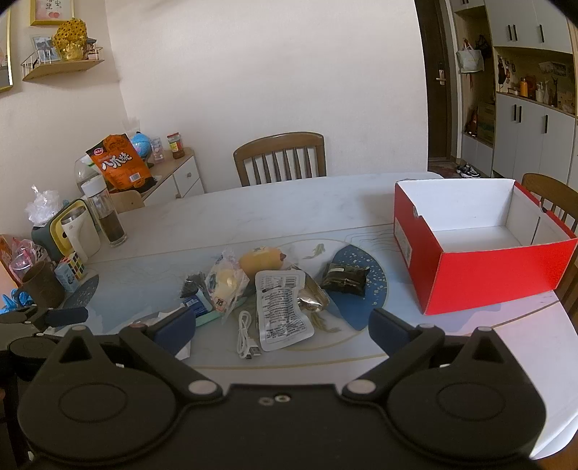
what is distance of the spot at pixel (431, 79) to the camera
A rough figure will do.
228 centimeters
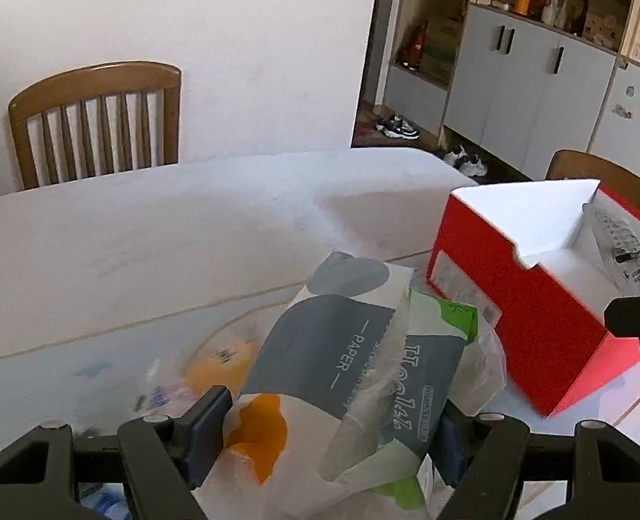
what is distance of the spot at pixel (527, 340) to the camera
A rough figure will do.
38 centimeters
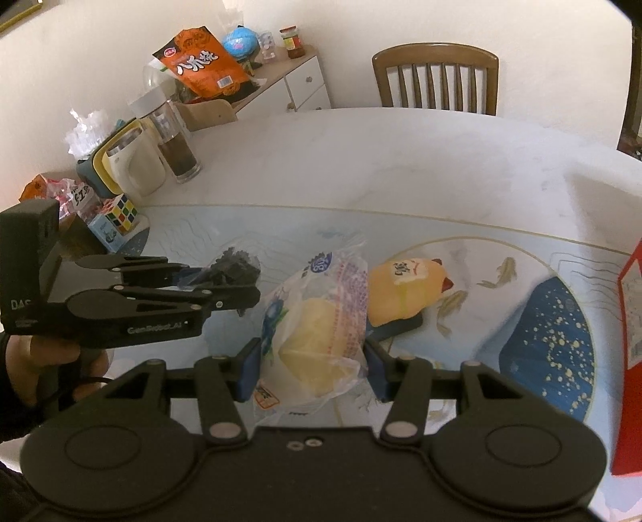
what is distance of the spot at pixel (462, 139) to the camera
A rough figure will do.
39 centimeters
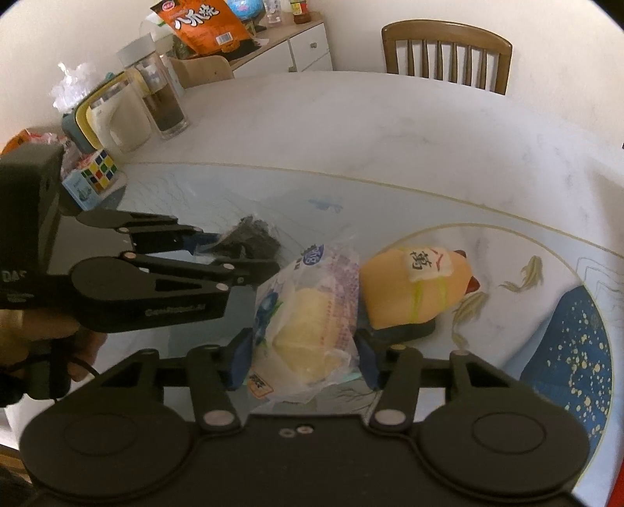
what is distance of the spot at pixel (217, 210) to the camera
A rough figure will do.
30 centimeters
